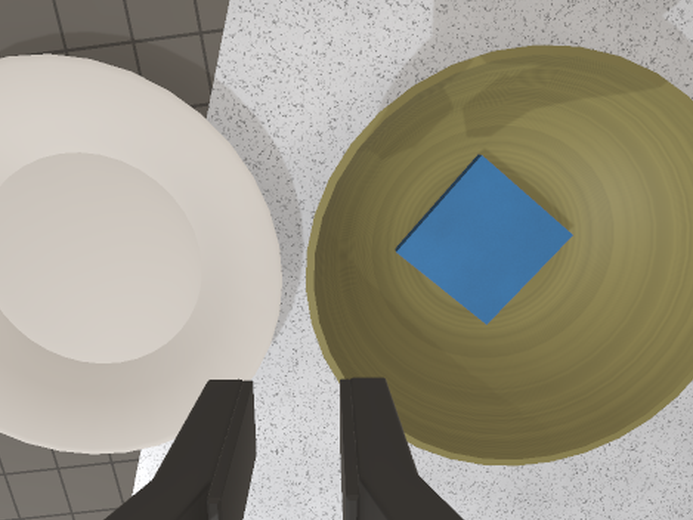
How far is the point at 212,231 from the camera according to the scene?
217 millimetres

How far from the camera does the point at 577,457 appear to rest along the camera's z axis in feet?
0.875

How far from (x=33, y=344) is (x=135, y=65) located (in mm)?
143

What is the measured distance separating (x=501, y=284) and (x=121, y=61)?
19.5 cm

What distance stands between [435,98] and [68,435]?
0.748 ft

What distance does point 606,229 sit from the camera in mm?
217

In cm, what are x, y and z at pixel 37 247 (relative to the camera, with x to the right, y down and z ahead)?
(-14.3, -0.6, 22.2)

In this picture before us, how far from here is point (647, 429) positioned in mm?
262

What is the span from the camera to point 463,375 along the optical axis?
0.749 feet

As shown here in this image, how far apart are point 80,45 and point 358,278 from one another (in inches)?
6.13

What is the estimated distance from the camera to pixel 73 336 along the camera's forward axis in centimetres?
23.6

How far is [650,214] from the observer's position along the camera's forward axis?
0.664 ft

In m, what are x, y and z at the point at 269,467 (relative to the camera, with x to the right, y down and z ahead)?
(-0.041, 0.111, 0.266)

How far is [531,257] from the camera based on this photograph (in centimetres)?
22.1
